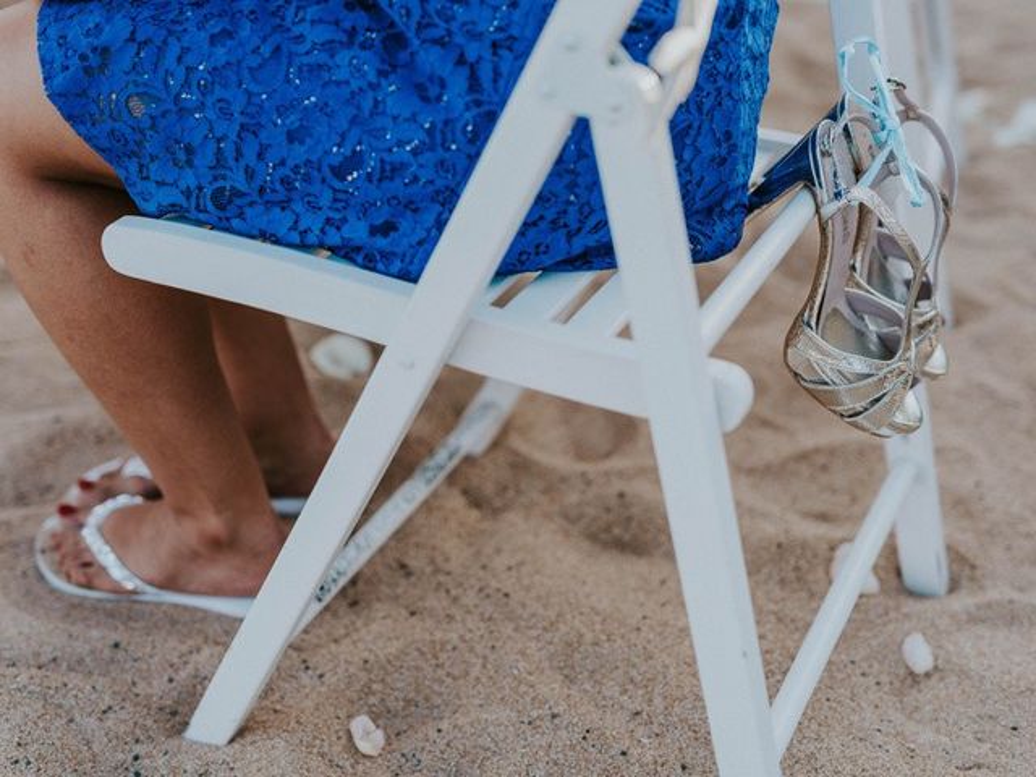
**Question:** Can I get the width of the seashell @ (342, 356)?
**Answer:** The seashell @ (342, 356) is approximately 0.04 meters in width.

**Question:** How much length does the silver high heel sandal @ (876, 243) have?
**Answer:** The physical length of the silver high heel sandal @ (876, 243) comes to roughly 0.22 meters.

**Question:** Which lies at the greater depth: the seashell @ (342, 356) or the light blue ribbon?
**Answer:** Of the seashell @ (342, 356) and the light blue ribbon, the more remote from the camera is the seashell.

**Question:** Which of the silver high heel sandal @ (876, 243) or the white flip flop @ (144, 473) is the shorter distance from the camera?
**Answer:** Measured from the camera, the closer of the silver high heel sandal @ (876, 243) and the white flip flop @ (144, 473) is the silver high heel sandal.

